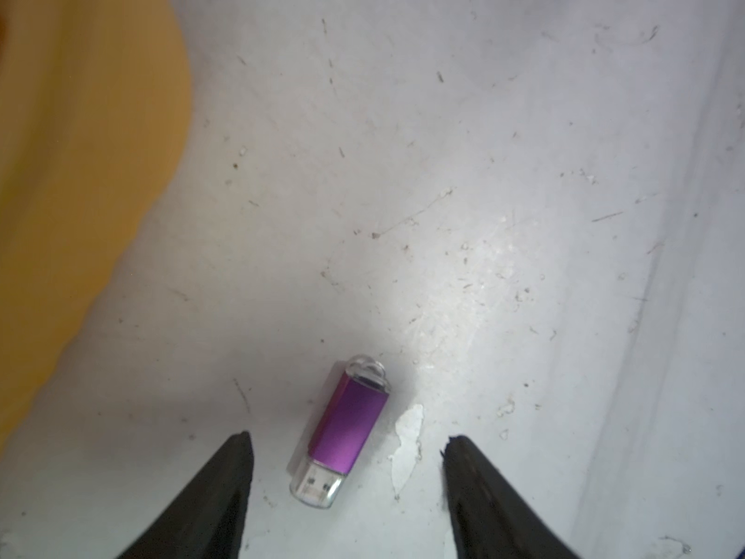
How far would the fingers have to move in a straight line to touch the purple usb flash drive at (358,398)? roughly 0.016 m
